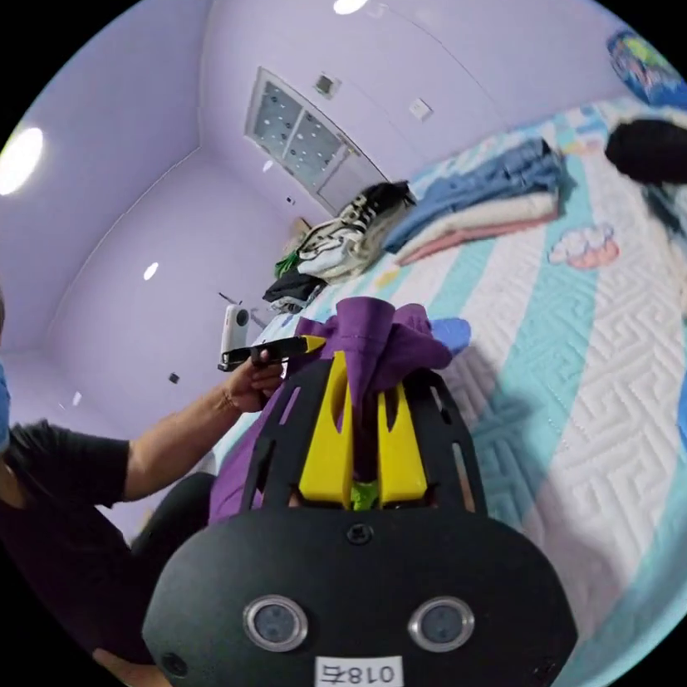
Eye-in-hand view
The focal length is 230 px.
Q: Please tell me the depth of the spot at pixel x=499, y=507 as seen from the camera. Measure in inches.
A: 4.1 in
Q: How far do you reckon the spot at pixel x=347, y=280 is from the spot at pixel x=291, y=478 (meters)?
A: 0.688 m
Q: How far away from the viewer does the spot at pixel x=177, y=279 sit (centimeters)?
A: 235.6 cm
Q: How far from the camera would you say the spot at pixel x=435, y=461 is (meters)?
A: 0.063 m
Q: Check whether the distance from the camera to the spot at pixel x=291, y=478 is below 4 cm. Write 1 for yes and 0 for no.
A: 0
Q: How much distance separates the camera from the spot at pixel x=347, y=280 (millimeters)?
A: 708 mm
